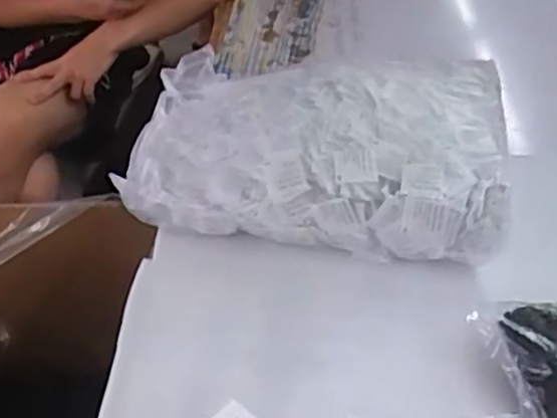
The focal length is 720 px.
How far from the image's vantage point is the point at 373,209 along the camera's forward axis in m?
0.707

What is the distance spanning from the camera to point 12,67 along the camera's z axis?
4.581 feet

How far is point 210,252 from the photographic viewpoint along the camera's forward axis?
75.8 centimetres

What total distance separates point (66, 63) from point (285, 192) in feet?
2.371

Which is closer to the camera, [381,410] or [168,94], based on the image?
[381,410]

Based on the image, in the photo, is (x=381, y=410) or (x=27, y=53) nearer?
(x=381, y=410)

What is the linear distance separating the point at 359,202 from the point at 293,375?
0.182m

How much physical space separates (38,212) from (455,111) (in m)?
0.667

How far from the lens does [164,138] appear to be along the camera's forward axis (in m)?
0.859

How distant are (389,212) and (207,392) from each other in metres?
0.245

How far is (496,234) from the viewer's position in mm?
693

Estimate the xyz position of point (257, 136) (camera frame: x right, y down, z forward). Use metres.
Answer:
(-0.023, -0.079, 0.782)

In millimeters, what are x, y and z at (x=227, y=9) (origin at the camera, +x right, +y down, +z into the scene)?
(-101, -393, 1409)

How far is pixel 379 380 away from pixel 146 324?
0.769 feet

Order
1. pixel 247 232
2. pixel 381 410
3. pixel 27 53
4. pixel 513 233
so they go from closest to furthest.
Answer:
1. pixel 381 410
2. pixel 247 232
3. pixel 513 233
4. pixel 27 53

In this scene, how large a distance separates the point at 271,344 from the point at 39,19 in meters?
0.933

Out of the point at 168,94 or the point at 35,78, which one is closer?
the point at 168,94

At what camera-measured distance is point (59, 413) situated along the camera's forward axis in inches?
52.04

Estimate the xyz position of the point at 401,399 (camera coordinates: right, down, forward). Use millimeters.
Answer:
(103, 159, 601)

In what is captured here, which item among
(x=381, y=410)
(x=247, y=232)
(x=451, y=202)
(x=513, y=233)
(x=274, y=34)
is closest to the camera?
(x=381, y=410)

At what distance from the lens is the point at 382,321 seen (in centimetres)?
66.5

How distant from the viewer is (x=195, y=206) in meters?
0.751

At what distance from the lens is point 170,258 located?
0.751 meters
